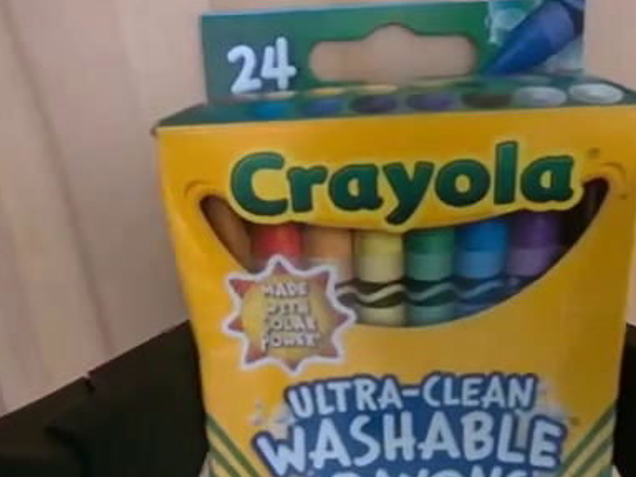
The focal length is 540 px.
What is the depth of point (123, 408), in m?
0.066
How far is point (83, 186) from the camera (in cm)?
10.5
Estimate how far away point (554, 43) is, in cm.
10.1
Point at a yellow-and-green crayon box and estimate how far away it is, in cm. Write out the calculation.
Location: (403, 217)
Edge pixels: (188, 299), (626, 295)
Size in the image = √((626 − 188)² + (299 − 295)²) = 438 px
Actual size ≈ 6.5 cm
Depth = focal length × actual size ÷ size in the image = 540 × 6.5 ÷ 438 = 8.0 cm
